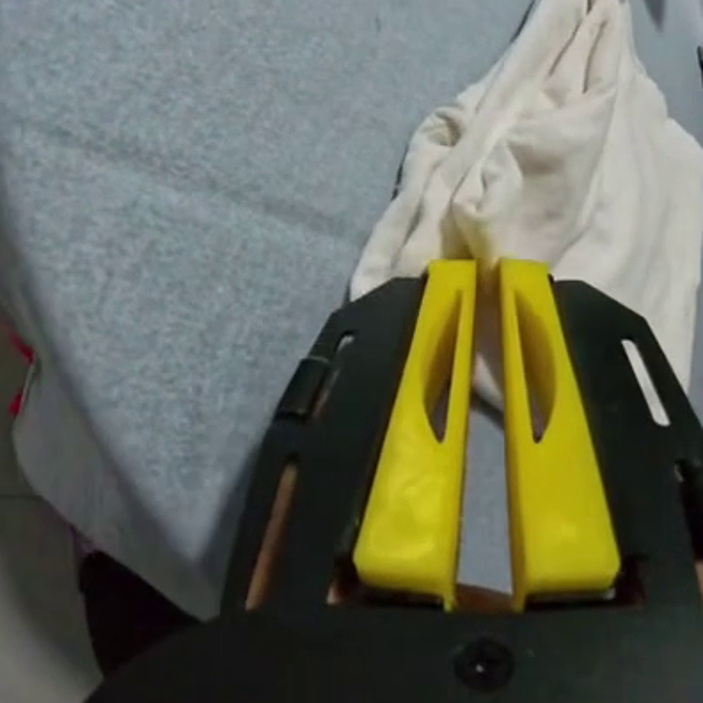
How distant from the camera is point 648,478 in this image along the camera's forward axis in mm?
67

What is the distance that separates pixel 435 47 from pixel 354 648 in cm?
19.9

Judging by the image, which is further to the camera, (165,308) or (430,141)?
(430,141)

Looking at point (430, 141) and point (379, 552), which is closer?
point (379, 552)

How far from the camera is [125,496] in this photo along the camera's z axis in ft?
0.370

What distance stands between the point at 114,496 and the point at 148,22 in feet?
0.367

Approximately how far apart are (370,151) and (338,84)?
0.079 ft

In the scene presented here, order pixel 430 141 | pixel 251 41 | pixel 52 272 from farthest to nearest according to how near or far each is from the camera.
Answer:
pixel 430 141
pixel 251 41
pixel 52 272

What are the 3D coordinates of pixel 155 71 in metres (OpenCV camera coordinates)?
(-0.052, -0.065, 0.109)

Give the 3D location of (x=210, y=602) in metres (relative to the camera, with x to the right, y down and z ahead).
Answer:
(-0.040, 0.067, 0.127)

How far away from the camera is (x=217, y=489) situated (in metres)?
0.124

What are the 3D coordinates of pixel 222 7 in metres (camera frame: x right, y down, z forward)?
(-0.041, -0.091, 0.117)

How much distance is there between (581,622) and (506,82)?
0.195m

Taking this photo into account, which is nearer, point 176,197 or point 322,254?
point 176,197

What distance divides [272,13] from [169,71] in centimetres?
4.0

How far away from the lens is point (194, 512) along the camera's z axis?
0.120 meters

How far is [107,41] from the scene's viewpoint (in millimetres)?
100

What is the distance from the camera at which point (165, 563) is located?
121 millimetres

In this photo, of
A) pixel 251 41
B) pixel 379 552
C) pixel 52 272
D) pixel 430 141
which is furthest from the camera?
pixel 430 141

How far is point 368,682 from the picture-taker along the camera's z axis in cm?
5.1

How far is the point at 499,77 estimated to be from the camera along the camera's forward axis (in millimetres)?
177

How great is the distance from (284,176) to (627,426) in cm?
10.8

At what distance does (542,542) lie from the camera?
65mm
